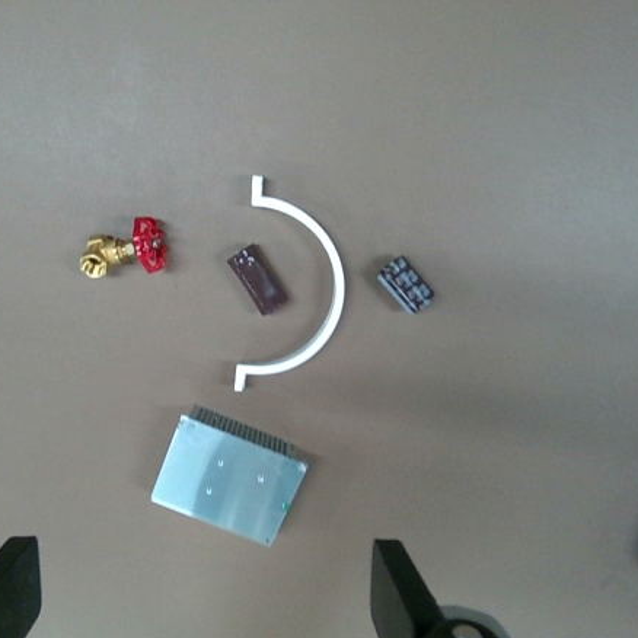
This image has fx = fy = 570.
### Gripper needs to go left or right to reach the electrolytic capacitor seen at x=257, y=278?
Right

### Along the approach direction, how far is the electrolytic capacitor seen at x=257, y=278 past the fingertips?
362 mm

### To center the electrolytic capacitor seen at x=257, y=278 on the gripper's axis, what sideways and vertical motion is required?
Right by 25 mm; up by 101 mm

